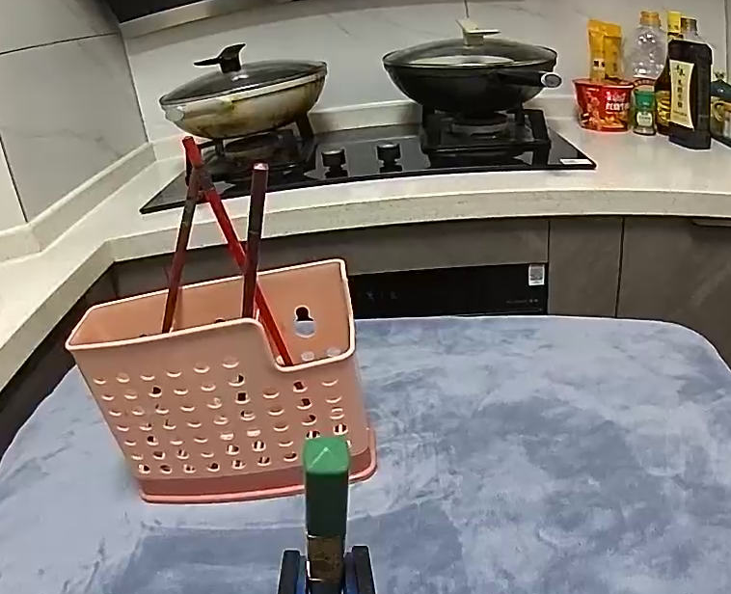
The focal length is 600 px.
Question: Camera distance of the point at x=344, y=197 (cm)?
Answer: 89.0

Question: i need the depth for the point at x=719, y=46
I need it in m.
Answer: 1.223

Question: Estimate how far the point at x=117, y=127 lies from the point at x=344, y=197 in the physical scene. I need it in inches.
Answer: 26.6

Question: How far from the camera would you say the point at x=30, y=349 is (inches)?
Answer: 26.0

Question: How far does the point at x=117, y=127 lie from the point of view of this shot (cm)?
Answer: 124.2

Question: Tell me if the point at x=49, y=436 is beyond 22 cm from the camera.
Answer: Yes

